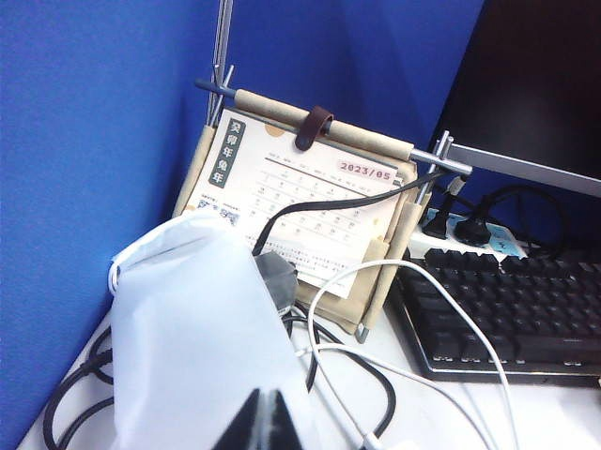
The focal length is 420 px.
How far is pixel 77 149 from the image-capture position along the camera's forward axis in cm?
22.4

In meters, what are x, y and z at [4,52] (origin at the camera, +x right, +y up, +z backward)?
(-0.112, 0.064, -0.156)

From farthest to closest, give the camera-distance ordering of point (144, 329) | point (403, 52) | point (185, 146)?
point (403, 52) > point (185, 146) > point (144, 329)

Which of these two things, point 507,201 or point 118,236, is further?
point 507,201

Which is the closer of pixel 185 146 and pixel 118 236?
pixel 118 236

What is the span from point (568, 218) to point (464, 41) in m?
0.26

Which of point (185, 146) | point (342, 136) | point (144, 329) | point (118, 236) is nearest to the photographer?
point (144, 329)

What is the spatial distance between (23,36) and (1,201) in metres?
0.07

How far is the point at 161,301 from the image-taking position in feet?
0.87

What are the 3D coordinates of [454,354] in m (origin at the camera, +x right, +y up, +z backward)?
(0.112, -0.099, -0.329)

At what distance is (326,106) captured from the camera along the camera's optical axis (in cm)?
51.9

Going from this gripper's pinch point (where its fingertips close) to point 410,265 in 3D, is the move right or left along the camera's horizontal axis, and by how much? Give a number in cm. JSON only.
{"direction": "right", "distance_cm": 8.9}

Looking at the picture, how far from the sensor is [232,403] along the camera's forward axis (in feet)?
0.69

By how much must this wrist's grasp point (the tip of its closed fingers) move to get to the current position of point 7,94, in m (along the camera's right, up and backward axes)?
(-0.106, 0.088, -0.068)

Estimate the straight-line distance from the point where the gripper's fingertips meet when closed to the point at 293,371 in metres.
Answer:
0.14

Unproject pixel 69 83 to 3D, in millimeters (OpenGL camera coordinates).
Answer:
(-114, 68, -204)

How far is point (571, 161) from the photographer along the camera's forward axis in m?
0.39

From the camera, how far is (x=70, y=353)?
267 millimetres

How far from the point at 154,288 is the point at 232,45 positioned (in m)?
0.33

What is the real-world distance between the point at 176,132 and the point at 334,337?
0.756ft

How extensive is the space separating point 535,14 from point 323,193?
0.22 metres

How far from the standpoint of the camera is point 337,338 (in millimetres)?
336

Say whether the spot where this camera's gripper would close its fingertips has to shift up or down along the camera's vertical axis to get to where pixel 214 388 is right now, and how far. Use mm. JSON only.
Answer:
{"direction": "down", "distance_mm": 45}

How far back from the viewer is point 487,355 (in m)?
0.33

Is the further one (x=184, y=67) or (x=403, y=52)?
(x=403, y=52)

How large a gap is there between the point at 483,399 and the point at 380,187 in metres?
0.18

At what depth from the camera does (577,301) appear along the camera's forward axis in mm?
401
